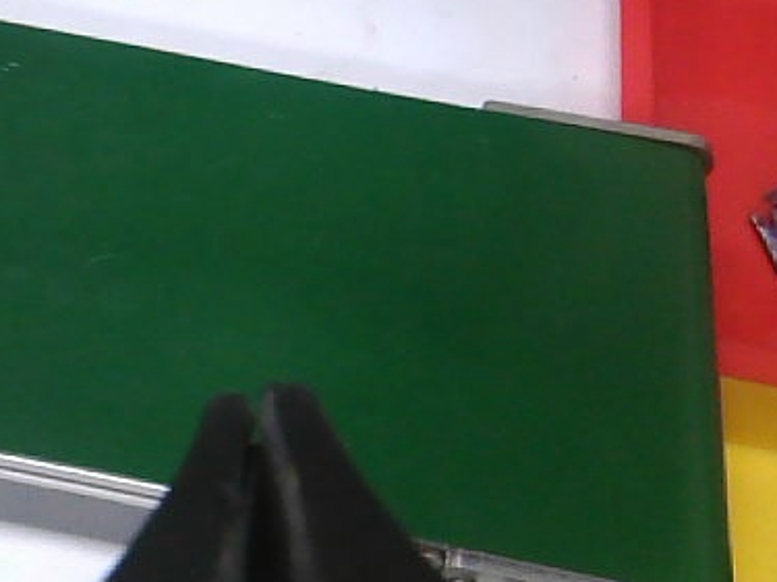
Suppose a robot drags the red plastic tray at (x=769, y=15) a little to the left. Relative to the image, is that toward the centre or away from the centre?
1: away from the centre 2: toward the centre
2
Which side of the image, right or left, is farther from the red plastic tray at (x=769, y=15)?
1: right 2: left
2
